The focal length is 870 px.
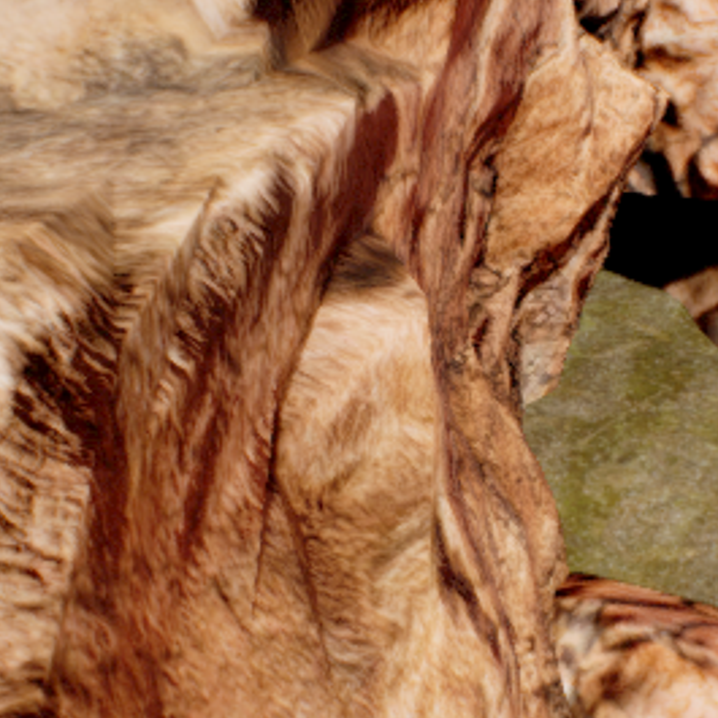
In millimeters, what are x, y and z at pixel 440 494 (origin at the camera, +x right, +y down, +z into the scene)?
(539, 859, 5359)

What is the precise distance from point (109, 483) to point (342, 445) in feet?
7.67

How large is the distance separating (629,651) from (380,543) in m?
6.67

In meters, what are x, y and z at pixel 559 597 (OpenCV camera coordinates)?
(2.69, 3.16, 11.04)

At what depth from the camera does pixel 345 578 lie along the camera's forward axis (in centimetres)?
441

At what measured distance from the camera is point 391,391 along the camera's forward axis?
4733mm

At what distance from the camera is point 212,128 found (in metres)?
3.74

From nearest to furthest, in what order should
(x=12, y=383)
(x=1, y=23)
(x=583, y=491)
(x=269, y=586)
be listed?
(x=12, y=383) < (x=269, y=586) < (x=1, y=23) < (x=583, y=491)

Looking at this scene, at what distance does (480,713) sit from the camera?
198 inches

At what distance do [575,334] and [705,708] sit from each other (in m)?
8.96

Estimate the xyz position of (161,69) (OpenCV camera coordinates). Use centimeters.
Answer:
(-92, -139, 440)

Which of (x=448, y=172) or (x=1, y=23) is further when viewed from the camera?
(x=448, y=172)

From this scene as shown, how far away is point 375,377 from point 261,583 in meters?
1.40

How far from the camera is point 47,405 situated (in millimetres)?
2118

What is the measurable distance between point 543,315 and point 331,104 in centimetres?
1100

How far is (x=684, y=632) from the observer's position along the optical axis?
1030cm

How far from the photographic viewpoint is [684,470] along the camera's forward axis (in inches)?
536

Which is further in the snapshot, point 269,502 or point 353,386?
point 353,386

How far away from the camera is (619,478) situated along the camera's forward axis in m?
13.6

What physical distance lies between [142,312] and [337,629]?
2.15 metres

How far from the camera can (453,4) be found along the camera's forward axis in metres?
6.90

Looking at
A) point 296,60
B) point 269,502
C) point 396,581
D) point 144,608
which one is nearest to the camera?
point 144,608
